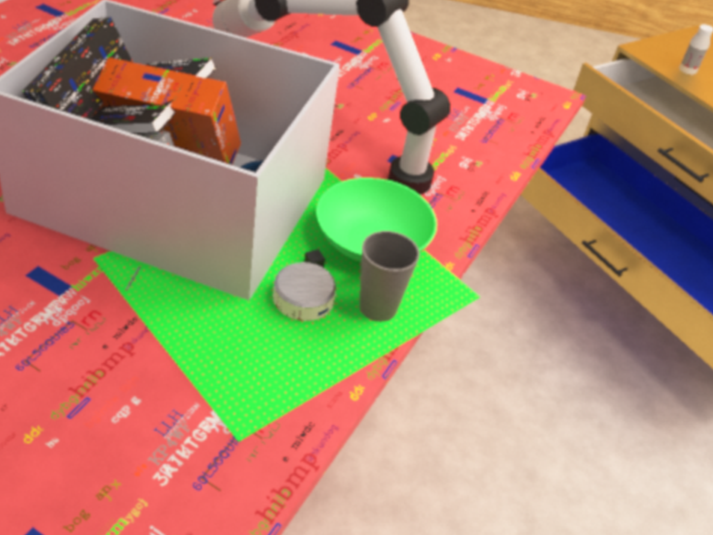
Which sits in front relative to the camera, the can located at (303, 291) or the bowl located at (373, 213)? The can sits closer.
Looking at this photo, what's the depth of the cup located at (382, 281)? It's about 42.8 in away.
Camera distance of the box located at (79, 70)? Maybe 44.2 in.
Compare the point at (241, 162) with the point at (706, 168): which one is closer to the camera? The nearer one is the point at (241, 162).
From where this photo was taken, how far away is the point at (146, 98)? It's roughly 45.1 in from the lens.
Are the camera and the point at (131, 232) separated by more than 20 in? Answer yes or no. Yes
The point at (376, 219): less than 26 in from camera? Answer yes or no. No
